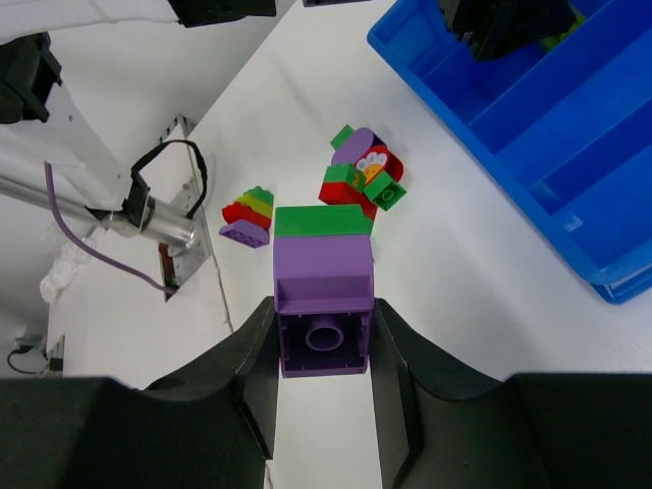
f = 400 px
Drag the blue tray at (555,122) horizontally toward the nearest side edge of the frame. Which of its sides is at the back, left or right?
left
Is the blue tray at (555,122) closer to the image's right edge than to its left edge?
yes
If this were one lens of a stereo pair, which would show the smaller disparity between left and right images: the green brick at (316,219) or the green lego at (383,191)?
the green lego
